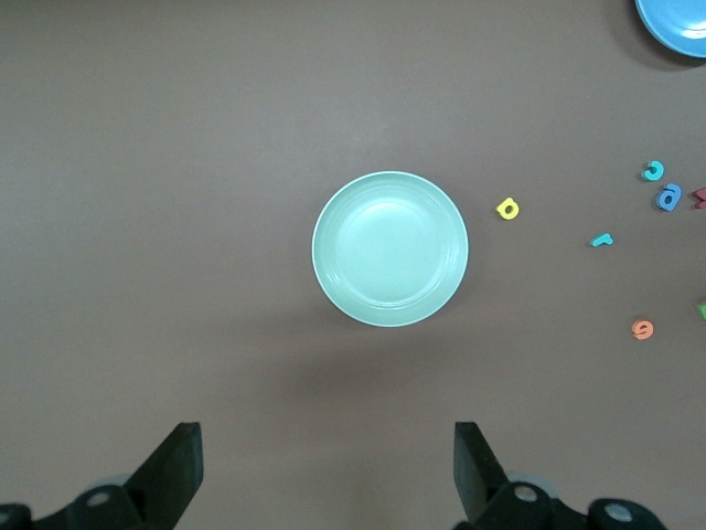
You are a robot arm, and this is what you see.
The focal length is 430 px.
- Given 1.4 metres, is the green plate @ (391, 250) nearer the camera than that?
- Yes
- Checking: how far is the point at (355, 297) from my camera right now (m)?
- 0.561 metres or so.
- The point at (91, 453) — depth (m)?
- It's roughly 0.598 metres from the lens.
